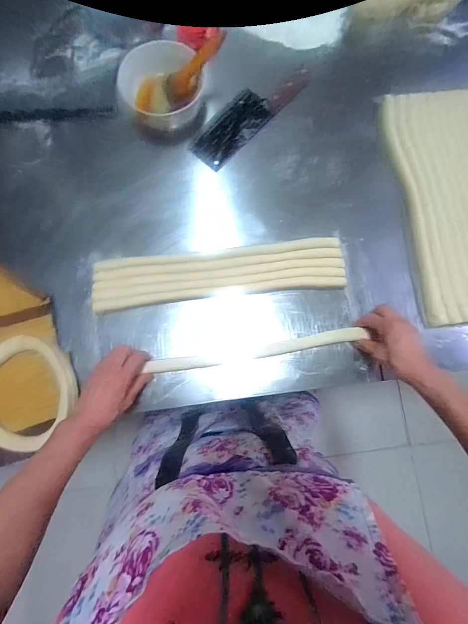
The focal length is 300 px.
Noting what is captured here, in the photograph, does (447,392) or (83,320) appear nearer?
(447,392)

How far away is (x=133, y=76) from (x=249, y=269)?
0.41 meters

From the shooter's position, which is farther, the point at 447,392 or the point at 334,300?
the point at 334,300

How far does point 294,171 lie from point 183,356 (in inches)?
16.26

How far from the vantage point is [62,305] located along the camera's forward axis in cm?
53.8

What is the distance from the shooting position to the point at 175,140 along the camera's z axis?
1.928 feet

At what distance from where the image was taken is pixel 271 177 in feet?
1.94

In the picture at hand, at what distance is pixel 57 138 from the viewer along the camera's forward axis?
599 millimetres

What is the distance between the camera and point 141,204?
57.5 cm

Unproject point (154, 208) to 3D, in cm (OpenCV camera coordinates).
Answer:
(-15.1, -19.7, 57.6)

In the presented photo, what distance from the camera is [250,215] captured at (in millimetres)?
586

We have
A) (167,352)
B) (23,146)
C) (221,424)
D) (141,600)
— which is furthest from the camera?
(23,146)

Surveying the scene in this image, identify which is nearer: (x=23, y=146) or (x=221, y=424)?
(x=221, y=424)

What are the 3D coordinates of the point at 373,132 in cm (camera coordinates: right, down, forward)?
(27.6, -35.7, 59.9)

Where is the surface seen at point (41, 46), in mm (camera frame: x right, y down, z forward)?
(-409, -564, 640)

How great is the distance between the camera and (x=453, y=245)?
0.54 meters

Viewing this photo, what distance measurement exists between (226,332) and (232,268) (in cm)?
11.6

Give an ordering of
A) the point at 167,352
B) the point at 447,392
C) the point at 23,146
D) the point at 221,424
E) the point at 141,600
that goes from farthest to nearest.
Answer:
the point at 23,146, the point at 167,352, the point at 221,424, the point at 447,392, the point at 141,600

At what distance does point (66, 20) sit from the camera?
638 mm

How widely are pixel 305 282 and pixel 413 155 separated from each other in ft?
1.10

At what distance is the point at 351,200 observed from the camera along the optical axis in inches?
22.42

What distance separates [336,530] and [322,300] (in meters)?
0.38

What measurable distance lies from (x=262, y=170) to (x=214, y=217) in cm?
13.3
